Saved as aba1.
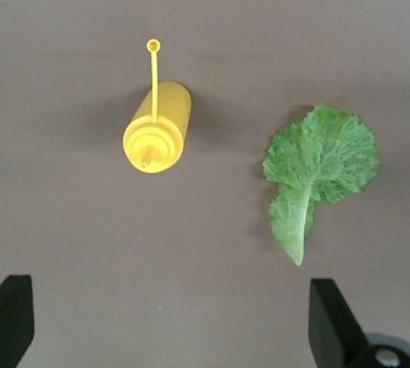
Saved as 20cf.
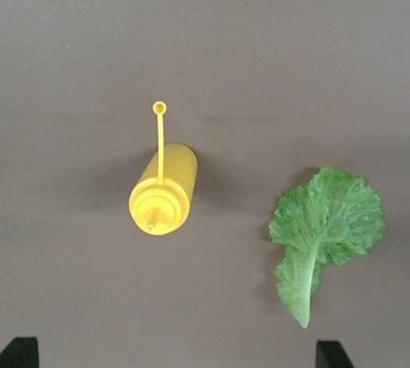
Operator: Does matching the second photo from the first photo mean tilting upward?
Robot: Yes.
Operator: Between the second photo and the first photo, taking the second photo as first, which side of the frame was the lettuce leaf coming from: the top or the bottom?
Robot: The bottom.
